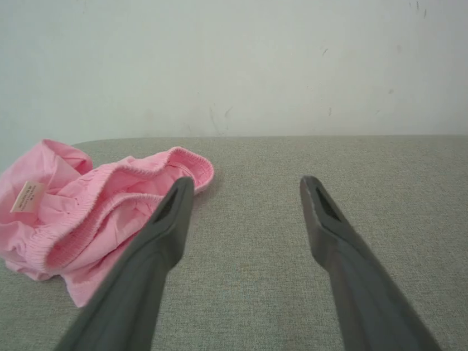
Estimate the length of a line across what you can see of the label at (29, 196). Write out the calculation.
Real size ~ 2.5 cm
Edges: (22, 212), (37, 182)
Size in the image = sqrt((37 - 22)**2 + (212 - 182)**2) = 34 px
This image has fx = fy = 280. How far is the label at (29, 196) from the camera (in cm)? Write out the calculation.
Depth = focal length * real size / size in the image = 280 * 2.5 / 34 = 20.6 cm
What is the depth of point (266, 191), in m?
0.334
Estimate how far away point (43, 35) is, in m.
0.527
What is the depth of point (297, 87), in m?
0.578
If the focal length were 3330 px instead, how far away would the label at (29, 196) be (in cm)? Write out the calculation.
Depth = focal length * real size / size in the image = 3330 * 2.5 / 34 = 244.9 cm
